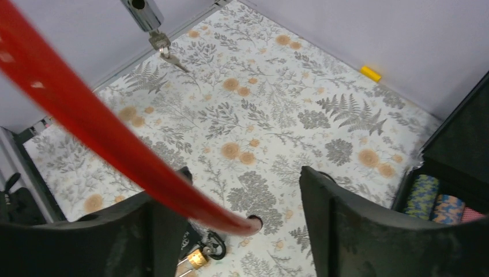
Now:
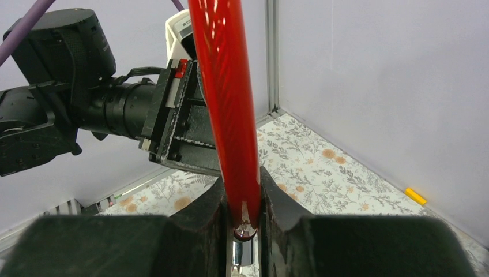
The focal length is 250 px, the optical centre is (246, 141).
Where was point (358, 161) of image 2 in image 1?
[314, 45]
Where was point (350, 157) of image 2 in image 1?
[306, 41]
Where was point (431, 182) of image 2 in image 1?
[386, 54]
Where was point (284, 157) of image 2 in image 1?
[234, 50]
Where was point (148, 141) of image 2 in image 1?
moved
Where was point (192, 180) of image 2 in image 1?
[134, 88]
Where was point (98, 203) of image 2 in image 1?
[32, 128]
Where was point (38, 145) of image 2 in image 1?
moved
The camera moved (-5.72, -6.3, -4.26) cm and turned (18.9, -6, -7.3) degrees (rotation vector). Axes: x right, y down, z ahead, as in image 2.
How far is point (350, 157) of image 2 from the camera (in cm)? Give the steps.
In image 1: (306, 41)
Lens distortion: small
With the camera's turn undone = (306, 41) rotated by (-18.9, 6, 7.3) degrees = (336, 136)
Disparity in y = 136 − 157 = -21 px
Pixels from centre = 136 − 141 = -5 px
Depth = (focal length × move down − pixels from centre × move ahead) ÷ disparity = (250 × (-6.3) − (-5) × (-4.26)) ÷ (-21) = (-1575 − 21.3) ÷ (-21) = -1596.3 ÷ (-21) = 76.0 cm
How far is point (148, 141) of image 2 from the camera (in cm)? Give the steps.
In image 1: it moved, so can't triangulate
Depth by eye ≈ 20.6 cm
